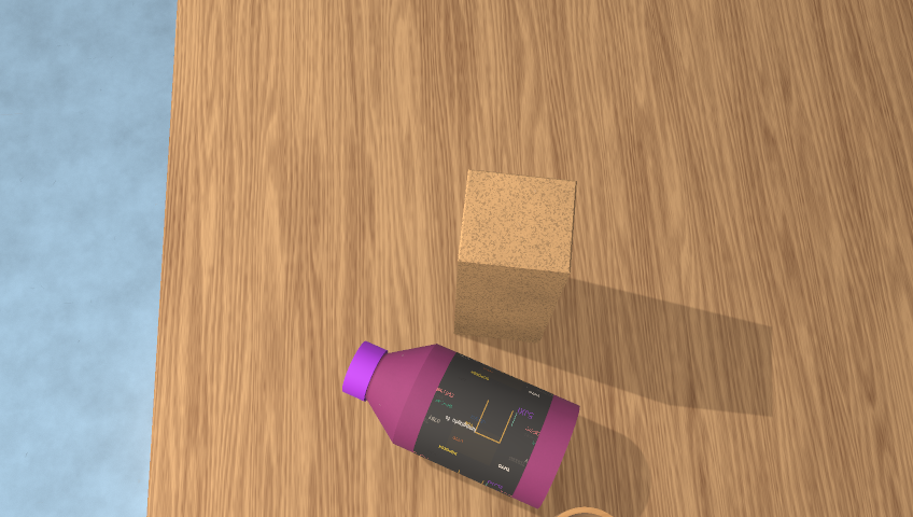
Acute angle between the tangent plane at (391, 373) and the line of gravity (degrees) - 55 deg
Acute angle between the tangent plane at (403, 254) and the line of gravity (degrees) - 90 deg
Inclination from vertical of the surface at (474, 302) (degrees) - 0 deg
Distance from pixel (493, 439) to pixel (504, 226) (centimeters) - 11 cm
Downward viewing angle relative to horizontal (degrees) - 71 deg
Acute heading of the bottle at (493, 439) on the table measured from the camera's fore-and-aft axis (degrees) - 69 deg
